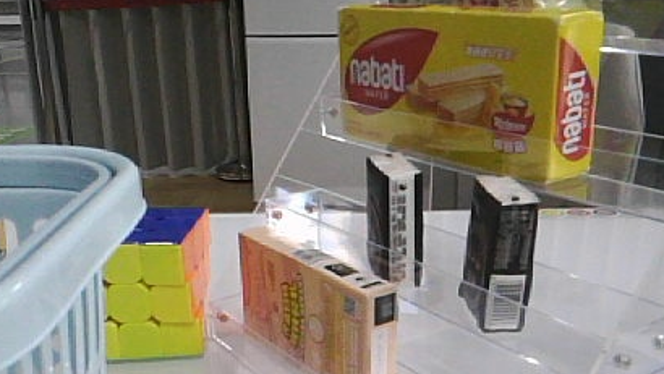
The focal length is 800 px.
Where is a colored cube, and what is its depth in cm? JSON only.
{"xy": [157, 272], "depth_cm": 55.2}
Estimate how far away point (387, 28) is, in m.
0.532
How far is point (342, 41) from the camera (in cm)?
58.2
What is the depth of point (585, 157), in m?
0.466
